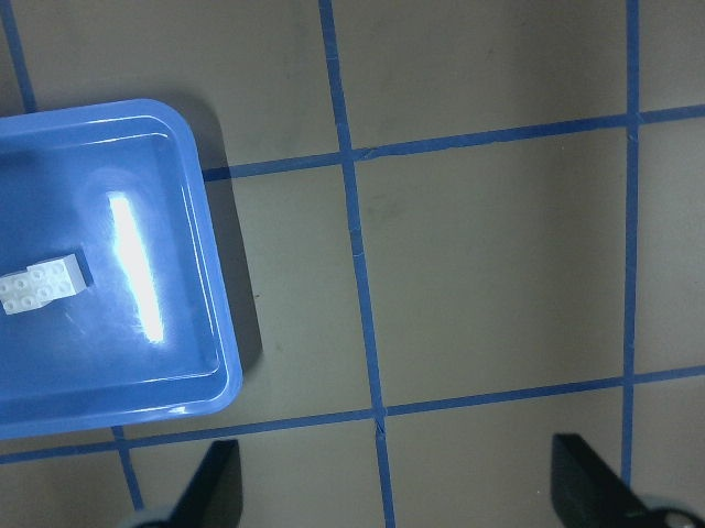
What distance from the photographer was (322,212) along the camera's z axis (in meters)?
0.434

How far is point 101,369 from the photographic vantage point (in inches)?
18.28

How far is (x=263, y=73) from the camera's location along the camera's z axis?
40.5cm

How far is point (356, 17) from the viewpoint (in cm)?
39.6

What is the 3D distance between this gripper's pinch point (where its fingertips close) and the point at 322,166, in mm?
301

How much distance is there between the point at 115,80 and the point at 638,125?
1.395 feet

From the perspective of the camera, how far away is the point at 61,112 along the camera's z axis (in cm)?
38.0

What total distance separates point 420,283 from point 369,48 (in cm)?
19.9

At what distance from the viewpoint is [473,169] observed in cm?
42.9

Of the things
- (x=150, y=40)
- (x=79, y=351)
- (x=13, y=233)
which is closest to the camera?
(x=150, y=40)

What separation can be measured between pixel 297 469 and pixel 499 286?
26.1 centimetres

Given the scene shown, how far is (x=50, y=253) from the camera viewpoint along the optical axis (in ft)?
1.429

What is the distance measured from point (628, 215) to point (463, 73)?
7.45 inches

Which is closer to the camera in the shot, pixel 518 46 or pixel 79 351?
pixel 518 46

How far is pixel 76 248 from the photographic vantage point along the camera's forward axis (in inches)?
17.13

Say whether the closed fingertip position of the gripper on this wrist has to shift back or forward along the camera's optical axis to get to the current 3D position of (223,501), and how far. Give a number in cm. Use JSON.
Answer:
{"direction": "back", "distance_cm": 3.3}

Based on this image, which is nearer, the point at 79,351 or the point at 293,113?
the point at 293,113

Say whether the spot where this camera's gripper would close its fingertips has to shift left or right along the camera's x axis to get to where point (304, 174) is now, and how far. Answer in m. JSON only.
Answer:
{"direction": "left", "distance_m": 0.054}

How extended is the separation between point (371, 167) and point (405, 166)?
0.028 m

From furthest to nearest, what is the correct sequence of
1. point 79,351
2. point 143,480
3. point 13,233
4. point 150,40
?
point 143,480 → point 79,351 → point 13,233 → point 150,40

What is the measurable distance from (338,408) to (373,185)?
212 mm

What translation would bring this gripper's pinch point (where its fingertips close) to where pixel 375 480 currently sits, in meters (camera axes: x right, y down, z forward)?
(0.008, 0.156, 0.345)

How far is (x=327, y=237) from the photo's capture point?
1.443 ft

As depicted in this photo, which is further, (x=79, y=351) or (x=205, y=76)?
(x=79, y=351)

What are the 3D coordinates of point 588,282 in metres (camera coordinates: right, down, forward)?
(0.209, 0.016, 0.458)

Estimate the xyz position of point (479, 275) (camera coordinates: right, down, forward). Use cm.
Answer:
(11.0, 1.0, 45.3)

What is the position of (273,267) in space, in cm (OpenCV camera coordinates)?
(-7.1, 0.3, 44.6)
